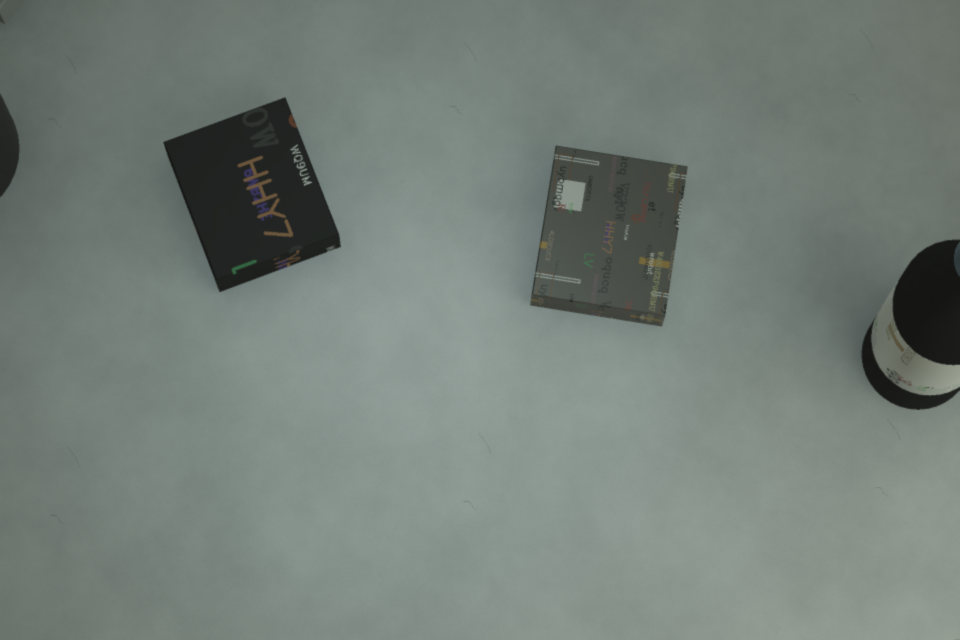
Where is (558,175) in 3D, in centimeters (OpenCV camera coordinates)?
(4.3, -7.9, 164.2)

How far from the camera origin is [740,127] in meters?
1.676

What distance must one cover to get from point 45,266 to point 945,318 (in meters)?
0.498

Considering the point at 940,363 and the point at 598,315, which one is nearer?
the point at 940,363

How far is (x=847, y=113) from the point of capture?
167.8cm

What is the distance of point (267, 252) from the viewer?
5.338 ft

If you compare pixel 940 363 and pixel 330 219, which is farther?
pixel 330 219

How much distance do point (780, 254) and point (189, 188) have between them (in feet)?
1.069

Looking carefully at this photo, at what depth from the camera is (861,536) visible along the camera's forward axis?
162.5 cm

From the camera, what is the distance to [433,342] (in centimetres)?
164.6

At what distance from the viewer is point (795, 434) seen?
5.370ft

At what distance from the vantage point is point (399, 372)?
1.642m

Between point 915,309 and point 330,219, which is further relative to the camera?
point 330,219

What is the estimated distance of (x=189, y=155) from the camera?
1.639 meters

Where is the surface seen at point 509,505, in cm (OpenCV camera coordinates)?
(1.6, 10.0, 162.6)

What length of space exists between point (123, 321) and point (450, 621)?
0.243 m

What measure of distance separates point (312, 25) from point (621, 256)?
0.725 feet
